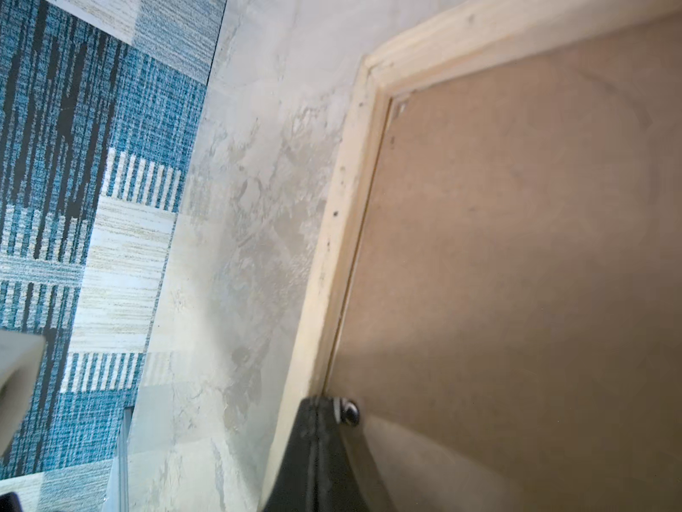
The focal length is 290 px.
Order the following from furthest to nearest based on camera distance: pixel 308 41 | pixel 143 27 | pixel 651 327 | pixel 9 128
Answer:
pixel 143 27
pixel 9 128
pixel 308 41
pixel 651 327

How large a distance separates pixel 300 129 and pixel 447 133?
0.348 feet

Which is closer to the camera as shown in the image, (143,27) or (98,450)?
(143,27)

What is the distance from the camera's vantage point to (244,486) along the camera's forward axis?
0.159m

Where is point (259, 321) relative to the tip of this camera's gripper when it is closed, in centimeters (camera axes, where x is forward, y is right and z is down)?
(8.0, -4.1, -1.2)

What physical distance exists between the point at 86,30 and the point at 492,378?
0.574 m

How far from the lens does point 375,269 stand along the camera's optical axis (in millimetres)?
107

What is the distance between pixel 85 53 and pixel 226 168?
1.040ft

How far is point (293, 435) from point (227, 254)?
18.4cm

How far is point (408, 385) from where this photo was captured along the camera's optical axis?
9.1 cm

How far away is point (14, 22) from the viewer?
0.316 metres

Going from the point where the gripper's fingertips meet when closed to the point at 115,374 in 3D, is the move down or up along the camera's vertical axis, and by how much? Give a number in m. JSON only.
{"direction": "down", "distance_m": 0.154}

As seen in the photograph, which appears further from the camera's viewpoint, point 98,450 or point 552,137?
point 98,450

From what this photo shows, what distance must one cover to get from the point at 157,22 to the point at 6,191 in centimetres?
31.0

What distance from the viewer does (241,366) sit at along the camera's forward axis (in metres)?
0.184

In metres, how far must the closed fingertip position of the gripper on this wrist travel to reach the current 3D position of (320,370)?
0.016

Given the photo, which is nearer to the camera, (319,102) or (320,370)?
(320,370)

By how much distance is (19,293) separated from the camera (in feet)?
1.248

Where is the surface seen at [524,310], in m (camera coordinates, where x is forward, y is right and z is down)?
(0.072, 0.042, 0.012)

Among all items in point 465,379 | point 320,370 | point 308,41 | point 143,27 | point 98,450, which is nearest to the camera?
point 465,379

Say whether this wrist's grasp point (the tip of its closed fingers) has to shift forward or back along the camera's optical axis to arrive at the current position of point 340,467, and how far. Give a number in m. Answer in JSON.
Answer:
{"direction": "back", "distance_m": 0.028}

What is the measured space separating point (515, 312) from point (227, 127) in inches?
11.81

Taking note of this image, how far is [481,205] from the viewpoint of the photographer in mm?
81

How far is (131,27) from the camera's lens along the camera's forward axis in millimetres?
387

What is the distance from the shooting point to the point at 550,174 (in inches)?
2.78

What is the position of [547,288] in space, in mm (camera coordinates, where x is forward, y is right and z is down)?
(69, 46, 7)

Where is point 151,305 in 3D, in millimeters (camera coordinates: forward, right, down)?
(498, -349, 85)
